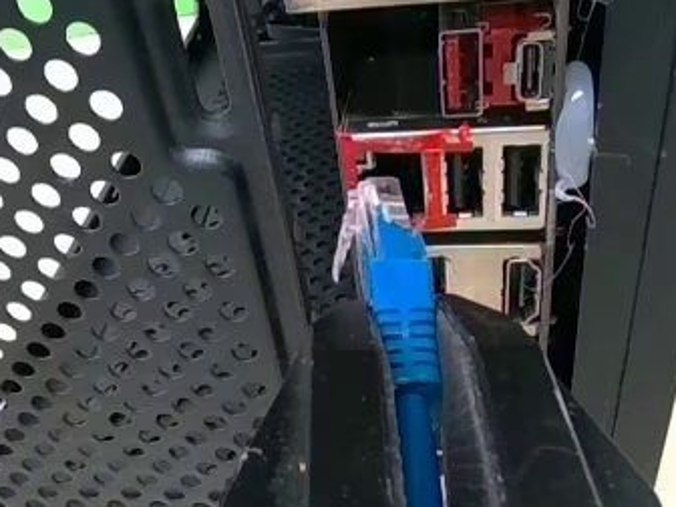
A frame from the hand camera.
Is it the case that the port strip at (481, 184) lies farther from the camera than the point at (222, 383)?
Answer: Nope.
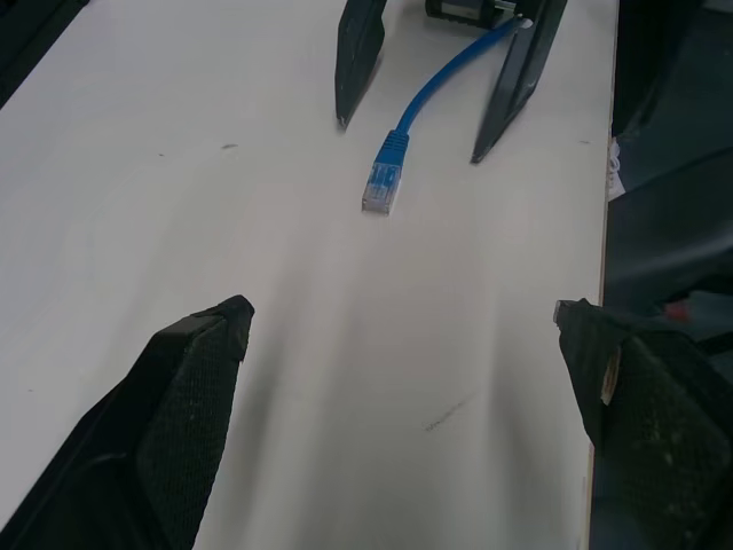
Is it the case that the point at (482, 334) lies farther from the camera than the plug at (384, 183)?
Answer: Nope.
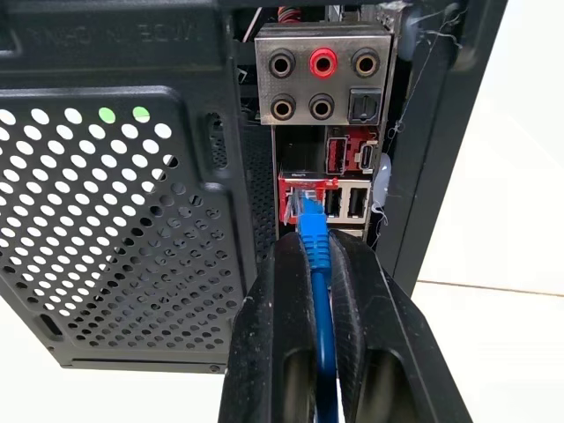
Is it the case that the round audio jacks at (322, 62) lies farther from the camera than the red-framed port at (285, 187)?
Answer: Nope.
